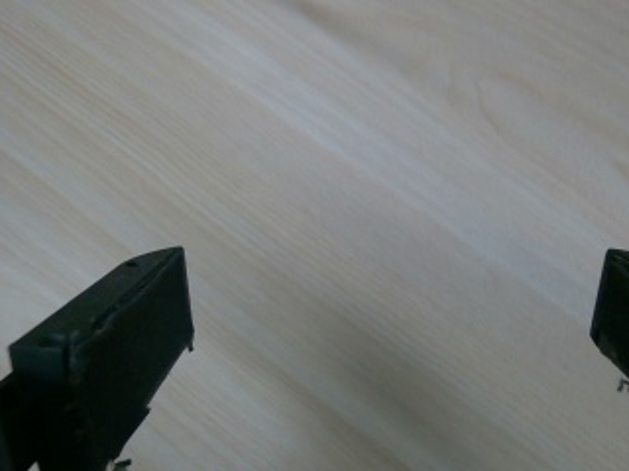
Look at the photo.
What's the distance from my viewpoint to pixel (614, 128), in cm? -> 17.7
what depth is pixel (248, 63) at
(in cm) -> 19.6
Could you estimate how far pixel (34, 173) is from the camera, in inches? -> 7.3
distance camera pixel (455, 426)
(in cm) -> 14.8
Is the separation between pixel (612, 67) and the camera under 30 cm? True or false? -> True
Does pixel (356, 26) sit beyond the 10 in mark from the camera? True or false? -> False
